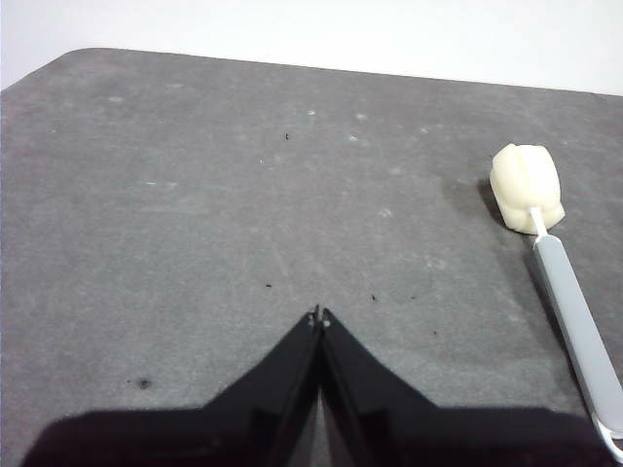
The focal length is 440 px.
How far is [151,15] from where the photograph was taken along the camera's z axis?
0.662 meters

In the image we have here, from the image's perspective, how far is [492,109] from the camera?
631mm

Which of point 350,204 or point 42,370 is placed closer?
point 42,370

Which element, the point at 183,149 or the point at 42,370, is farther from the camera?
the point at 183,149

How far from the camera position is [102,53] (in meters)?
0.659

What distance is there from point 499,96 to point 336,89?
255 millimetres

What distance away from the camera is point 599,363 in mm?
255

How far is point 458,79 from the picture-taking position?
2.374 feet

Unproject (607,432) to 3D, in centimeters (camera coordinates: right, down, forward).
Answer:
(15.1, 10.4, 23.0)

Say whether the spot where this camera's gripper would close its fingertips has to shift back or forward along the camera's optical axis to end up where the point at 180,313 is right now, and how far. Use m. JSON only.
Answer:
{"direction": "forward", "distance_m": 0.147}

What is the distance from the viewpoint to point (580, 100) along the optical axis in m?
0.705

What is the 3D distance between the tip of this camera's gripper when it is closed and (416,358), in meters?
0.155

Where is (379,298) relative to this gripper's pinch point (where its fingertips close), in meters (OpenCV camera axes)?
(0.040, 0.014, 0.176)

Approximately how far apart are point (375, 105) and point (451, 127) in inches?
4.20

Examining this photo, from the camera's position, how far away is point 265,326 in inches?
10.59

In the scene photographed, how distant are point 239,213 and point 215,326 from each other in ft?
0.400

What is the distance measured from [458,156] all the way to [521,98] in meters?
0.273

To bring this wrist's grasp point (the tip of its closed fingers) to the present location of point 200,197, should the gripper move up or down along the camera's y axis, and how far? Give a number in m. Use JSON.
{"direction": "up", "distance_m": 0.060}

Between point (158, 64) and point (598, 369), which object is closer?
point (598, 369)

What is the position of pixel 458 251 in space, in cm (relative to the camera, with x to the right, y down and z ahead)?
(11.1, 1.4, 35.2)

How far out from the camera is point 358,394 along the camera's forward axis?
3.28 inches

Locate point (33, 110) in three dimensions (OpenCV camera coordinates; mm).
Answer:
(-309, -134, 481)

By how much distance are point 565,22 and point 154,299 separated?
72.0 cm

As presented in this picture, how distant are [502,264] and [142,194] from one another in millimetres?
297

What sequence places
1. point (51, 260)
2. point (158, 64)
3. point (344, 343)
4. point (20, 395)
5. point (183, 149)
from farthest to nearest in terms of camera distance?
point (158, 64) → point (183, 149) → point (51, 260) → point (20, 395) → point (344, 343)

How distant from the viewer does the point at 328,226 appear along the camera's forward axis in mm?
362

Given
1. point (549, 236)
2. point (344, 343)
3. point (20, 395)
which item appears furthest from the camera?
point (549, 236)
